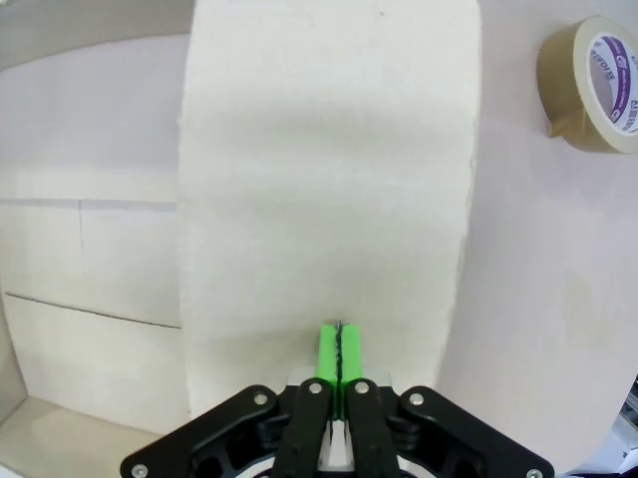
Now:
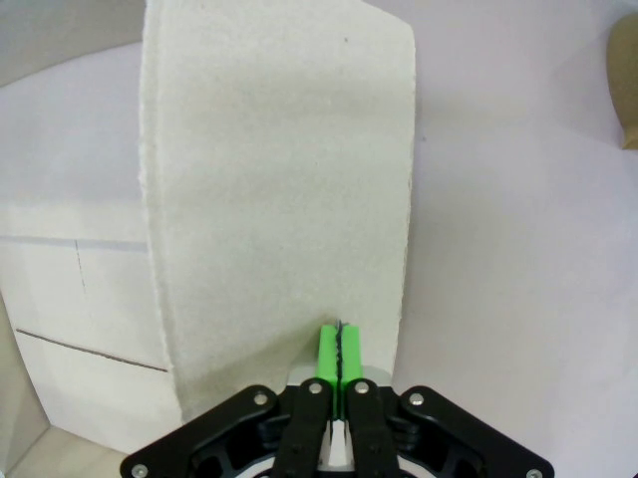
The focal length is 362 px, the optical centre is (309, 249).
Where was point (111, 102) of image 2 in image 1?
[127, 80]
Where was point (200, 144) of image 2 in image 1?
[229, 100]
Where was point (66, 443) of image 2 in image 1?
[44, 412]
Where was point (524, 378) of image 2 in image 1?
[475, 335]
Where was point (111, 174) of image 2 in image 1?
[121, 142]
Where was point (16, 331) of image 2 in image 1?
[5, 294]
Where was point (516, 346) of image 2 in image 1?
[466, 302]
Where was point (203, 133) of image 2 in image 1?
[232, 93]
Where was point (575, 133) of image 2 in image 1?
[513, 124]
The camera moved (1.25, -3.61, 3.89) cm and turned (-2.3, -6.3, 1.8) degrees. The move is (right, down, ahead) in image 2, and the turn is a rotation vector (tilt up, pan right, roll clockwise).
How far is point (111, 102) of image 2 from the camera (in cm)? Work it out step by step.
Match in image 1: (127, 80)
Lens distortion: too large to triangulate
Estimated depth ≈ 19.0 cm
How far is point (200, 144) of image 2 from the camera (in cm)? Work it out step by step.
Match in image 1: (229, 100)
Lens distortion: too large to triangulate
Estimated depth ≈ 10.3 cm
